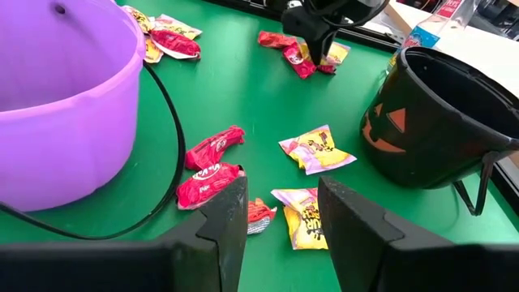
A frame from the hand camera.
Seen by the camera, which item is not farther right, the yellow candy packet @ (298, 199) or the red candy @ (204, 155)?
=> The red candy
If someone meant to list the red candy @ (204, 155) and the red packet @ (303, 66) from left to right but mistakenly went right to left, which would they name first, the red candy @ (204, 155) or the red packet @ (303, 66)?
=> The red packet
Subtracting the camera distance of the yellow candy packet @ (298, 199) from that of the red packet @ (303, 66), is the result positive or negative?
=> Positive
